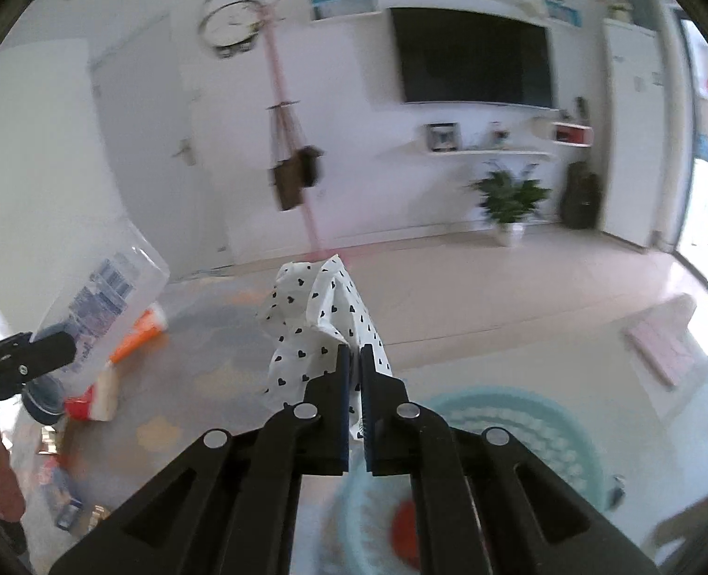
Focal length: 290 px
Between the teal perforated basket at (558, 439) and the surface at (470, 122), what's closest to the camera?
the teal perforated basket at (558, 439)
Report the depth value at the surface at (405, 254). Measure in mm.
1706mm
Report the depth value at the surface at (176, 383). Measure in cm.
25cm
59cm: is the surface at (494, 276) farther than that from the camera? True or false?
true
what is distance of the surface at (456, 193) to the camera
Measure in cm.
167cm
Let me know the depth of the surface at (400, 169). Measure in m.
1.58m
